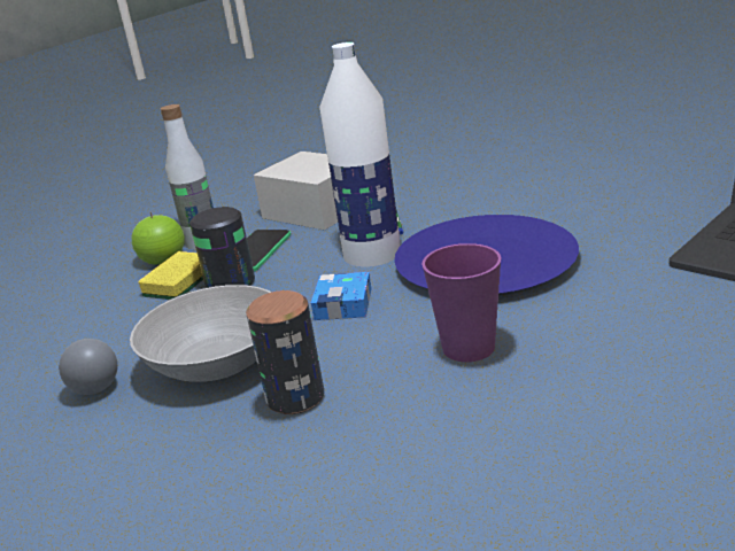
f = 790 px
Prompt: Order the can seen at <286, 351> and the bottle seen at <184, 172> by distance to the camera: which is closest?
Response: The can

Prompt: Order the spot at <384, 133> and the spot at <449, 145> by distance to the camera: which is closest?
Response: The spot at <384, 133>

Prompt: Can you tell me whether the spot at <380, 114> or the spot at <76, 281> is closer to the camera?
Response: The spot at <380, 114>

Prompt: For this image, determine the depth of the plate seen at <510, 234>.
Response: About 1.18 metres

Prompt: Who is nearer to the camera, the spot at <227, 313> or the spot at <497, 226>?
Response: The spot at <227, 313>

Prompt: I want to know how far the spot at <226, 219> is from the camera.
Response: About 1.10 metres

